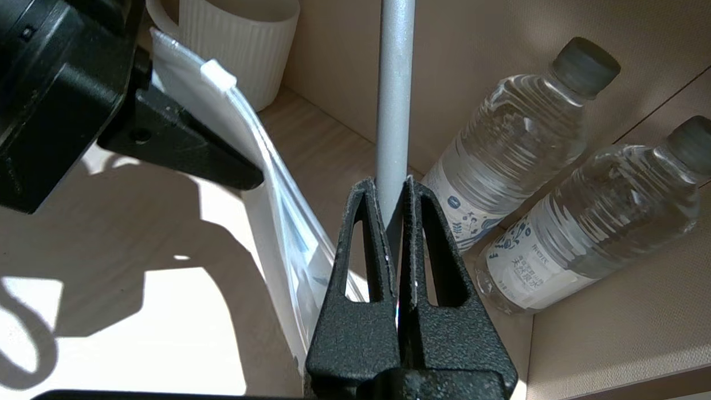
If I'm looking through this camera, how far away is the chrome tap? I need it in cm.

This photo doesn't show any chrome tap.

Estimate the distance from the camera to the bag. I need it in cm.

about 17.4 centimeters

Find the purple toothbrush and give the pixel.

I don't see a purple toothbrush.

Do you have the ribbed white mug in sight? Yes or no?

yes

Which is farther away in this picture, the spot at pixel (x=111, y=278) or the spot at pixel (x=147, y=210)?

the spot at pixel (x=147, y=210)

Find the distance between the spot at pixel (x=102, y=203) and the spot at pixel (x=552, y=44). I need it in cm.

about 33.8 centimeters

